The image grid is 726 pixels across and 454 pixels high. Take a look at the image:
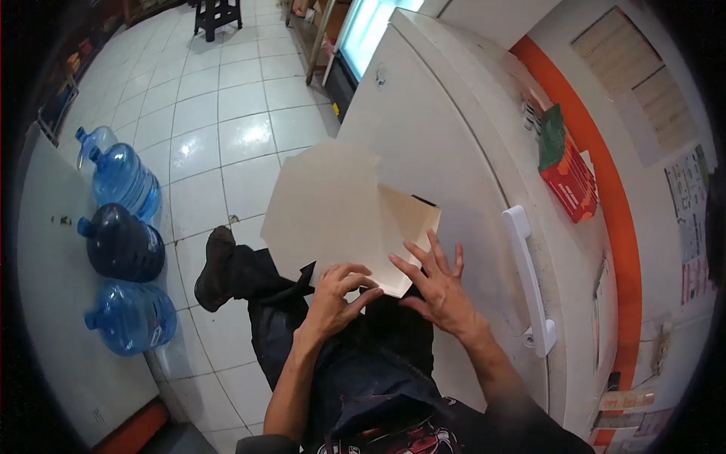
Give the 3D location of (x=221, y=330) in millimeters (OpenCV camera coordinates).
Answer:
(-629, 440, 771)

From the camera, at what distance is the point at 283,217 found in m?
0.413

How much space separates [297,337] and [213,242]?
0.356 metres

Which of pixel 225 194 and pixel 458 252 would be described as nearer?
pixel 458 252

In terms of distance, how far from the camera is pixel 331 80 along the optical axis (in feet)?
3.521

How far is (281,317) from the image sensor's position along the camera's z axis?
1.385 feet

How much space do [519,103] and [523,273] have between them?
41.1 centimetres

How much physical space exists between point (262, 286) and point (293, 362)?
0.197 m

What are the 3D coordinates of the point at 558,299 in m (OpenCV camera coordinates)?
(0.335, 0.127, 0.294)

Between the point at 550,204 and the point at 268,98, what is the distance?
4.677 feet

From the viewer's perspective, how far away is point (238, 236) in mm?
869

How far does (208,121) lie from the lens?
955 millimetres

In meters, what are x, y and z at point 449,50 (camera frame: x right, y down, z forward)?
(0.189, -0.414, 0.402)

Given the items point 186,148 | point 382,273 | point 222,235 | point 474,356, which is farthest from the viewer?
point 186,148

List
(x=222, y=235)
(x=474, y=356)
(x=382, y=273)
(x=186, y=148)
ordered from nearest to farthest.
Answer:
(x=474, y=356) < (x=382, y=273) < (x=222, y=235) < (x=186, y=148)

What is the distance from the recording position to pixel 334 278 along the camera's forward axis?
0.366 meters

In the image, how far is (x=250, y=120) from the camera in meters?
1.054

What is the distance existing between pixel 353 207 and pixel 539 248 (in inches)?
13.63

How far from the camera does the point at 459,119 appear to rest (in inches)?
15.98

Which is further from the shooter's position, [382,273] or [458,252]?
[382,273]

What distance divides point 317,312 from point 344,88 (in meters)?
1.073

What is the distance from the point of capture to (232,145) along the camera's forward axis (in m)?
0.977

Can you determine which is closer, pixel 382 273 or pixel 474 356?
pixel 474 356
